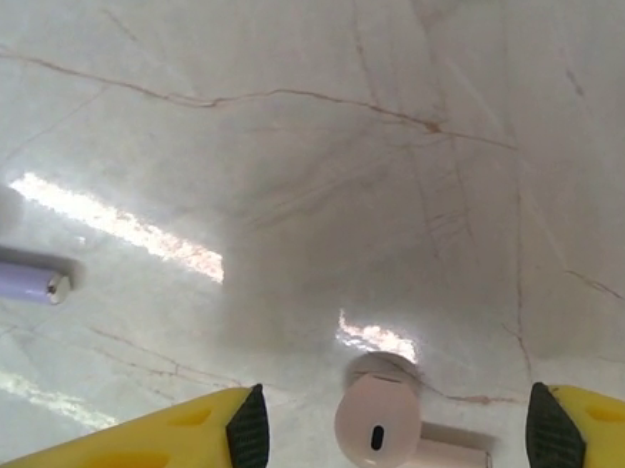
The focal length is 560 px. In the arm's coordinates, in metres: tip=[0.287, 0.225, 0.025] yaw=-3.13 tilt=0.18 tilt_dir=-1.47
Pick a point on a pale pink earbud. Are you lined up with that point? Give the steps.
Pale pink earbud: pixel (383, 433)
Spot straight below the gripper: (396, 398)
Offset right in the picture ~ -0.002 m
Offset up in the picture ~ -0.006 m
Picture right, in the arm's axes = (cos(yaw), sin(yaw)) = (cos(-3.13), sin(-3.13)) = (-1.000, -0.012)
Picture up, in the arm's axes = (-sin(yaw), cos(yaw)) = (0.012, -1.000)
Move = offset right * picture right + offset up * picture up = -0.002 * (-1.000, -0.012) + (-0.006) * (0.012, -1.000) = (0.002, 0.006) m
Goal = tip + move = (0.287, 0.225) + (0.002, 0.006) = (0.289, 0.231) m
Distance to move = sqrt(0.002**2 + 0.006**2) = 0.006 m
Lined up (within 0.02 m)? 0.006 < 0.02, so yes
